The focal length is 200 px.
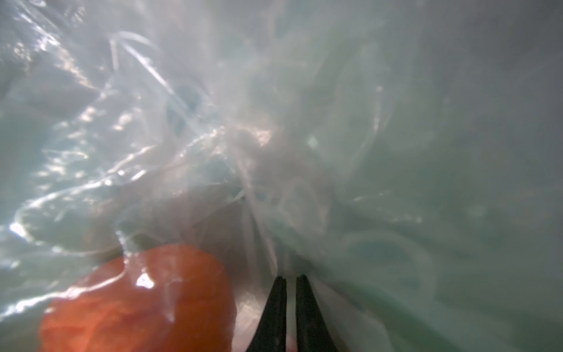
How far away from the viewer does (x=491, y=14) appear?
7.8 cm

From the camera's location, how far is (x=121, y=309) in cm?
7.2

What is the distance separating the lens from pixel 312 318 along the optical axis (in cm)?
6.8

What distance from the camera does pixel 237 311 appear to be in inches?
4.28

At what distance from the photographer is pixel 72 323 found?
0.07 m

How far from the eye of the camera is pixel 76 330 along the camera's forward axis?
0.07m

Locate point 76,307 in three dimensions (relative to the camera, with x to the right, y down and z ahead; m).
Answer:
(-0.075, 0.044, 0.070)

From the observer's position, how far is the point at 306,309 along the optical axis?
2.85 inches

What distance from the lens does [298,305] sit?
0.08 metres

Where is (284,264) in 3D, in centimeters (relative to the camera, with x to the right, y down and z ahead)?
(-0.1, 4.5, 10.6)

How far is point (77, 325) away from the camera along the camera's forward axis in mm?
67

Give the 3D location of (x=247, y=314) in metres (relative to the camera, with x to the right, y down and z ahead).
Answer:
(-0.021, 0.071, 0.108)
